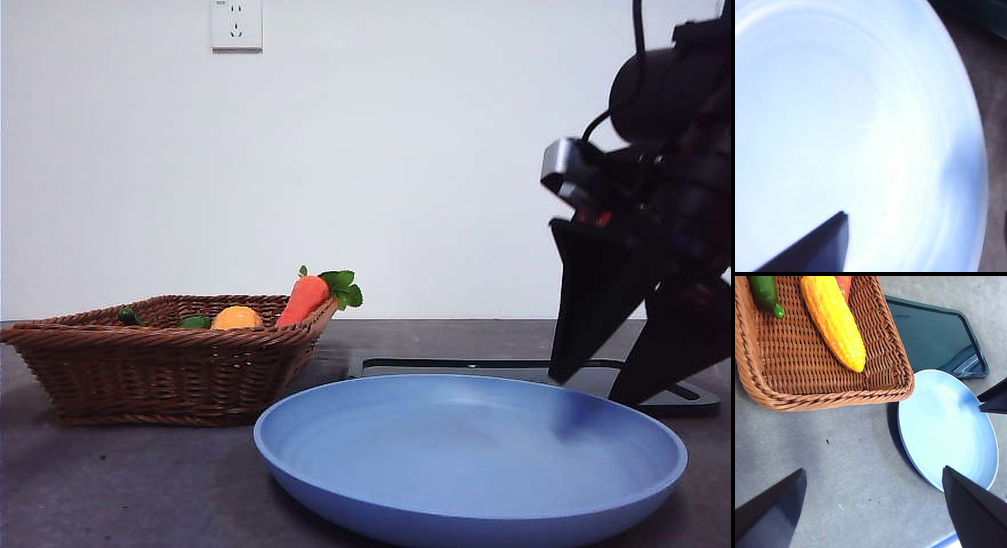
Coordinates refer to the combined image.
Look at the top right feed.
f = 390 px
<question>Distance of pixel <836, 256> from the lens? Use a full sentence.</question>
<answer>Measured from the camera, pixel <836, 256> is 11.1 cm away.</answer>
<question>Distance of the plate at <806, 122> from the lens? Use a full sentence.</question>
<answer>Measured from the camera, the plate at <806, 122> is 18.6 cm away.</answer>
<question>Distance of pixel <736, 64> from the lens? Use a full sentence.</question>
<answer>Measured from the camera, pixel <736, 64> is 20.6 cm away.</answer>
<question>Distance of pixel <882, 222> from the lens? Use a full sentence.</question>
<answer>Measured from the camera, pixel <882, 222> is 16.7 cm away.</answer>
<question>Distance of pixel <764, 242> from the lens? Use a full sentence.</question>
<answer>Measured from the camera, pixel <764, 242> is 20.6 cm away.</answer>
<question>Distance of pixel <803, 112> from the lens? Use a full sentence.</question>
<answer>Measured from the camera, pixel <803, 112> is 18.6 cm away.</answer>
